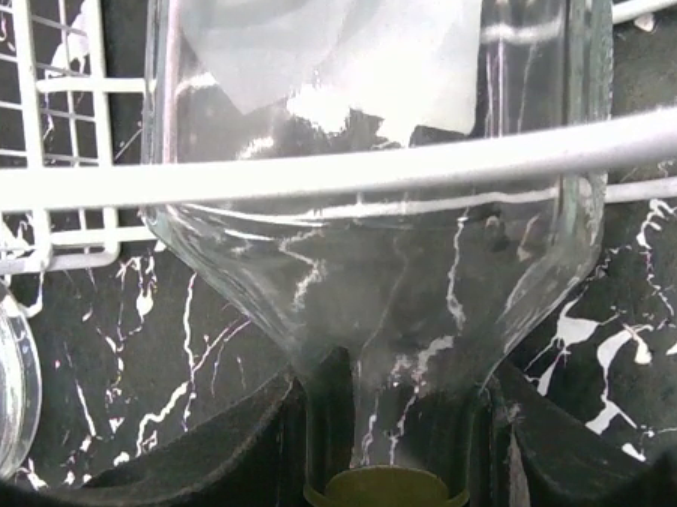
Input: How far away does the bottle at x=361, y=32 sit from the point where this was shot? In centimetres, please. Digits only.
Output: 7.8
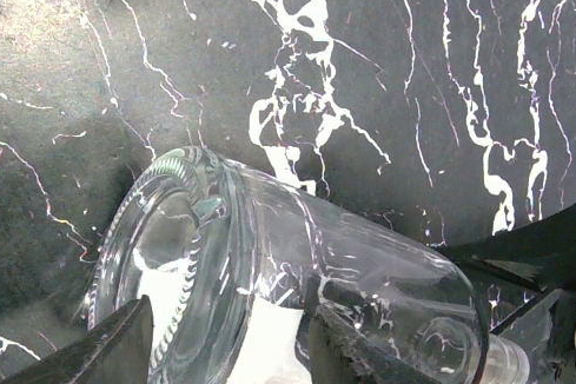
Input: How far away does the bottle at x=242, y=253 sit from the point where this was shot? In centimetres, please. Digits only.
Output: 15.6
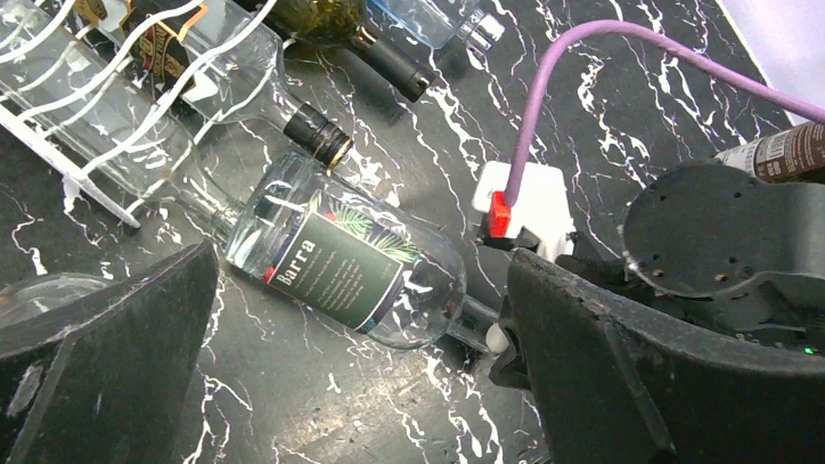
Input: How far away does the brown labelled bottle at x=809, y=153 sit from the point where this was shot? In centimetres, please. Digits only.
Output: 38.1
